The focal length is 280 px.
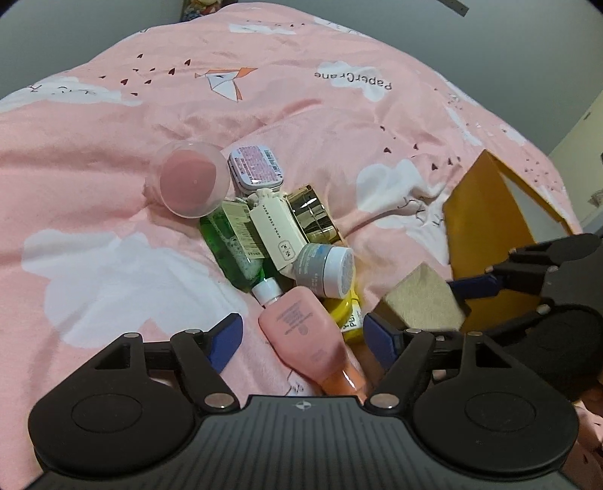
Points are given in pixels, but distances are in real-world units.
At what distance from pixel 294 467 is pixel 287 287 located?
7.67 inches

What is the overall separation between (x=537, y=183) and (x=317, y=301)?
106.8 cm

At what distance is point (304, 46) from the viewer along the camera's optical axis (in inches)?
20.26

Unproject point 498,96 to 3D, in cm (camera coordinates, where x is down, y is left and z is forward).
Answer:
(-123.7, -154.4, 157.1)

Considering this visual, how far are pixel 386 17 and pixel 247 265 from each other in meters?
2.073

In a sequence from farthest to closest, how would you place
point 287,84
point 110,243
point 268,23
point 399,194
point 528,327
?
point 268,23
point 287,84
point 399,194
point 110,243
point 528,327

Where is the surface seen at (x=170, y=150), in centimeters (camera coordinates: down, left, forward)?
(-8.2, 10.6, 19.8)

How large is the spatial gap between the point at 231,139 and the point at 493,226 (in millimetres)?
304

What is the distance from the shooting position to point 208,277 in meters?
0.178

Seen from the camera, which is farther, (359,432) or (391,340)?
(391,340)

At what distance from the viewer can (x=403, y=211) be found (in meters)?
0.320

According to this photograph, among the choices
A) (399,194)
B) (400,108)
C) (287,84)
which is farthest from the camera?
(400,108)

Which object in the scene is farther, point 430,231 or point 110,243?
point 430,231

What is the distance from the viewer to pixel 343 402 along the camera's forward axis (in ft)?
0.201

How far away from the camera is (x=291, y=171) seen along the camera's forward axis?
300 millimetres

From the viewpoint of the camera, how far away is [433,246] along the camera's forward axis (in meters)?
0.310

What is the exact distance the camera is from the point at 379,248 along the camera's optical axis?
281mm

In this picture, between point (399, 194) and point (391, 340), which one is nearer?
point (391, 340)

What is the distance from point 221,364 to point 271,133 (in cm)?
27.5

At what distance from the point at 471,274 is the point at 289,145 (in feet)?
0.815

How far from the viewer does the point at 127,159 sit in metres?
0.205

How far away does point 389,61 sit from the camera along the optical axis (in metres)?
0.534

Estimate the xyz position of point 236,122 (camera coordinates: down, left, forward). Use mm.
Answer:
(-156, 79, 307)
